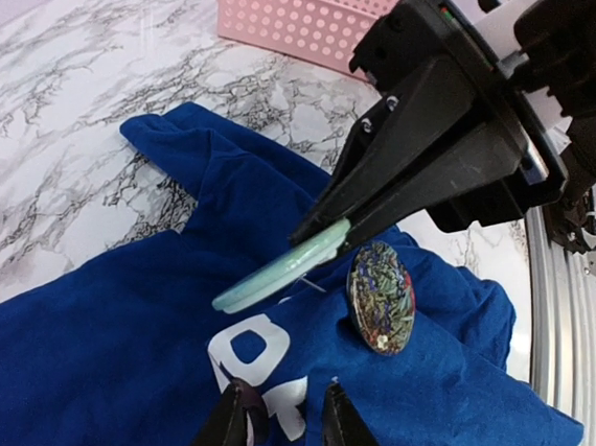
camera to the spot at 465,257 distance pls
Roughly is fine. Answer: ~11 in
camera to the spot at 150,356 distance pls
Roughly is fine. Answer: ~7 in
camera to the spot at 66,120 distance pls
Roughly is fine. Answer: ~10 in
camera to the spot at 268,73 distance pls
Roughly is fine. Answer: ~14 in
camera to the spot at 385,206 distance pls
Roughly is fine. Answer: ~4 in
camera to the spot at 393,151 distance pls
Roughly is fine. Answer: ~4 in
